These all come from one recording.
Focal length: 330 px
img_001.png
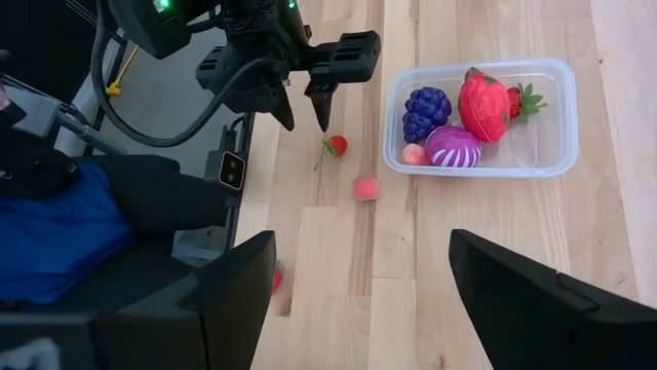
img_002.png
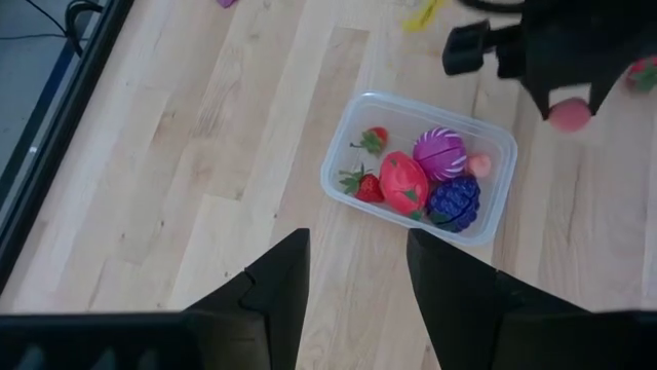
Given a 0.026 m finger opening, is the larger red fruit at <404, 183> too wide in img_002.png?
Yep
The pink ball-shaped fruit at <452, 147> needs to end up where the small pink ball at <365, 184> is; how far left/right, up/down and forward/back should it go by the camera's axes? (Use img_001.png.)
Left: 0.081 m; down: 0.036 m; forward: 0.049 m
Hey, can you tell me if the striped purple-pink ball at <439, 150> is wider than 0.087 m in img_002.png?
Nope
